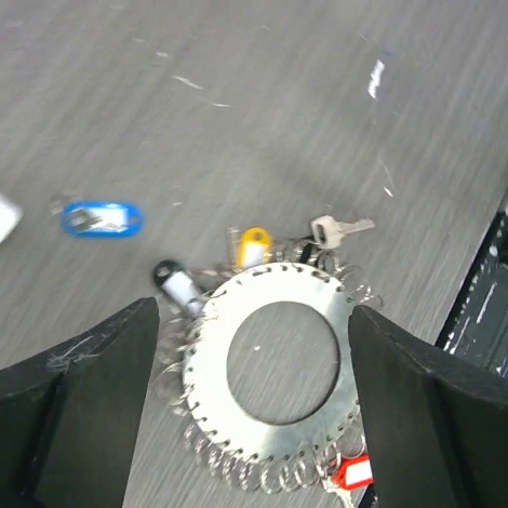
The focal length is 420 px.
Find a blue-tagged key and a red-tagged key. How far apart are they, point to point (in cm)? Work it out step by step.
Blue-tagged key: at (83, 218), depth ~ 26.4 cm
Red-tagged key: at (356, 475), depth ~ 30.2 cm
Gap across the image ~ 25.4 cm
Depth gap = 30.2 - 26.4 = 3.8 cm
Straight-line distance = sqrt(gap across the image**2 + depth gap**2) = sqrt(25.4**2 + 3.8**2) = 25.7 cm
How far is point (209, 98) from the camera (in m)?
0.295
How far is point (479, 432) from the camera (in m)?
0.063
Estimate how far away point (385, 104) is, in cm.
33.6
